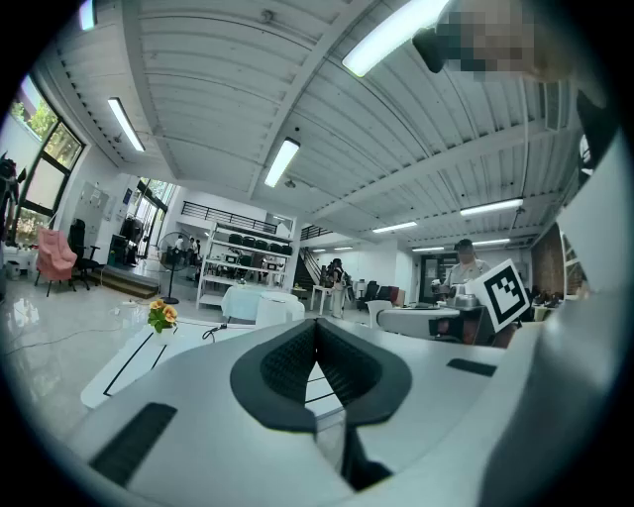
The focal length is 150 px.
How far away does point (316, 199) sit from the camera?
3.480 metres

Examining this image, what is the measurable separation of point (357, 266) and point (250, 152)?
15.217 feet

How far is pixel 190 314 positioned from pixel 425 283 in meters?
6.617

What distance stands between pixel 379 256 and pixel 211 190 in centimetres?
526.8

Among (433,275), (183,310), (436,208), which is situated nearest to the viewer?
(183,310)

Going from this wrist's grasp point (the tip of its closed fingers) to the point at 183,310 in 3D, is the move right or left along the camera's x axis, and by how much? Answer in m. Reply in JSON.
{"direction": "left", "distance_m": 2.424}

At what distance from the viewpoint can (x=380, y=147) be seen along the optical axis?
1707 mm

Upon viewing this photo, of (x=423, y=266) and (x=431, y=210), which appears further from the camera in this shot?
(x=423, y=266)

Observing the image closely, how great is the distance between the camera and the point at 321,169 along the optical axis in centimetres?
241.8

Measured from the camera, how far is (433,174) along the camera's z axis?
1904 mm

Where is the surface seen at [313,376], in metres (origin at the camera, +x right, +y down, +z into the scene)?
(-0.007, 0.413, 0.396)

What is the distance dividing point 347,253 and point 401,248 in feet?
6.447

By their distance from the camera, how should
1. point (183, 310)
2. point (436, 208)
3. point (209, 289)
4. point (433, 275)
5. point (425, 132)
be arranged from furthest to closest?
point (433, 275) → point (209, 289) → point (436, 208) → point (183, 310) → point (425, 132)

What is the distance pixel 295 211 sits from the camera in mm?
4106

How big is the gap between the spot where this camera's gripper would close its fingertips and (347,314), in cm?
448.0

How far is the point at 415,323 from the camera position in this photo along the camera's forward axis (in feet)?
0.467

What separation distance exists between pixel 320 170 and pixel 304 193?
35.64 inches

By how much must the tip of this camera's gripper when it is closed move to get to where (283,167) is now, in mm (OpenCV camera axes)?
(-457, -1209, 1827)

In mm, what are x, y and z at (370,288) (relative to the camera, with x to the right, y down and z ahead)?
(1912, 1362, 4887)

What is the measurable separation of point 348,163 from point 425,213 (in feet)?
7.963

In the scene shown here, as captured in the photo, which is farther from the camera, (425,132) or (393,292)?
(393,292)

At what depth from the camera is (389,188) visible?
91.58 inches

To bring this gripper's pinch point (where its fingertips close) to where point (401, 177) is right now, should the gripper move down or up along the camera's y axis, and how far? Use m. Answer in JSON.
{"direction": "up", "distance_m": 1.191}

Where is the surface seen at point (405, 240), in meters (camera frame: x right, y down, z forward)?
(3.107, -0.318, 4.692)

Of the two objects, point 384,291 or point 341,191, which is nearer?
point 341,191

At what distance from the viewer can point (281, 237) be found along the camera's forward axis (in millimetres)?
3536

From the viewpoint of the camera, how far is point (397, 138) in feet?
4.896
